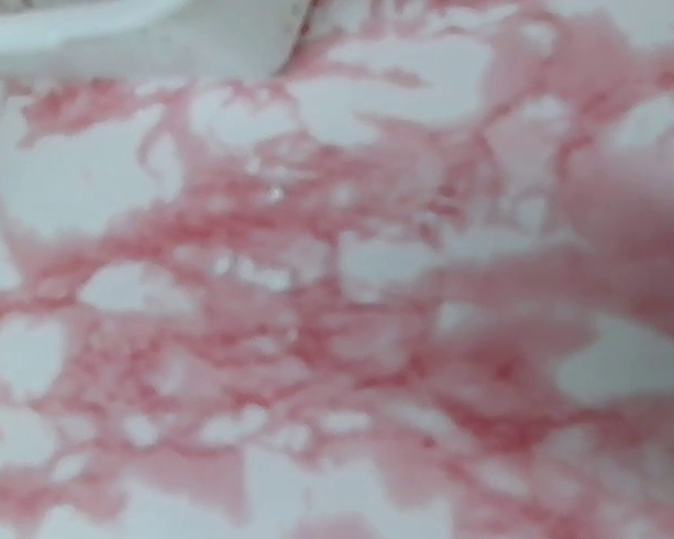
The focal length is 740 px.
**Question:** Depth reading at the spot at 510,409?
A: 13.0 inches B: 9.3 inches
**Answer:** B

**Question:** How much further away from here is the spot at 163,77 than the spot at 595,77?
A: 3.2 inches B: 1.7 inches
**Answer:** A

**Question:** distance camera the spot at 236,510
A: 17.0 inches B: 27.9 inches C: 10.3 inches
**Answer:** C

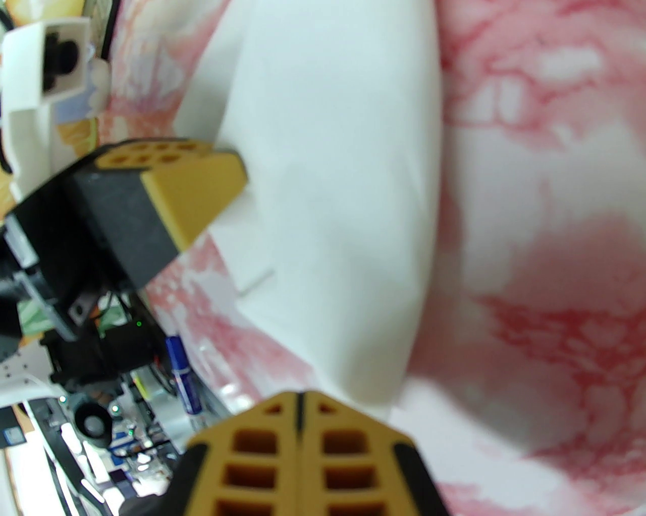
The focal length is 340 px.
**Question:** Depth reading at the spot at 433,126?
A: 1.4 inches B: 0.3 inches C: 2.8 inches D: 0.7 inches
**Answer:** C

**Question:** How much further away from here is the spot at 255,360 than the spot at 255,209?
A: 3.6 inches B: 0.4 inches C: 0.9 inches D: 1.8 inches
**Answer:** D

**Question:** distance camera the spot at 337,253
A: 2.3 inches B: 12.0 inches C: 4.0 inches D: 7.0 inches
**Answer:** C

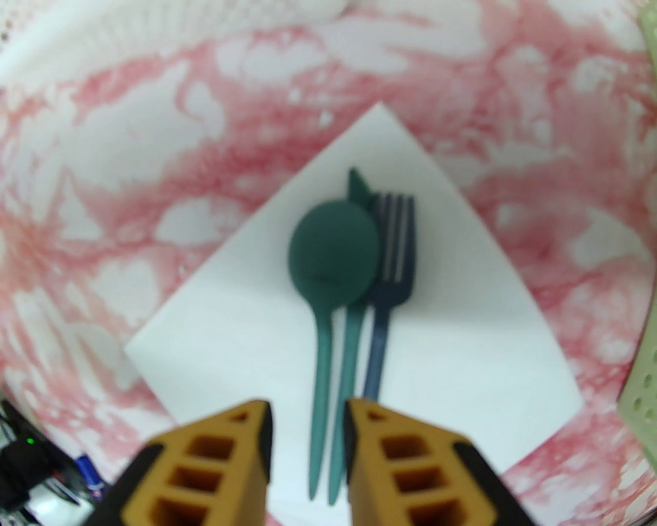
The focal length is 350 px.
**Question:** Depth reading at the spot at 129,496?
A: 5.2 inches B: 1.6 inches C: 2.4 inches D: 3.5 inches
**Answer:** B

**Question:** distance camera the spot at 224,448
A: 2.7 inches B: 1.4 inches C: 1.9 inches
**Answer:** A

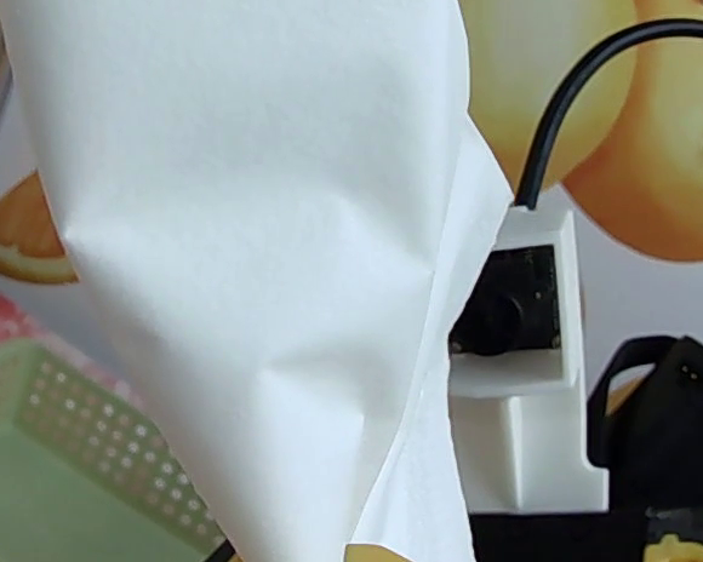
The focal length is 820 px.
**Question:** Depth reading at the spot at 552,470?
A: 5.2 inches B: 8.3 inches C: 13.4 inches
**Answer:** B

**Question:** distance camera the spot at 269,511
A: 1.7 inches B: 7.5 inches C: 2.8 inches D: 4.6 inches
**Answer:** C

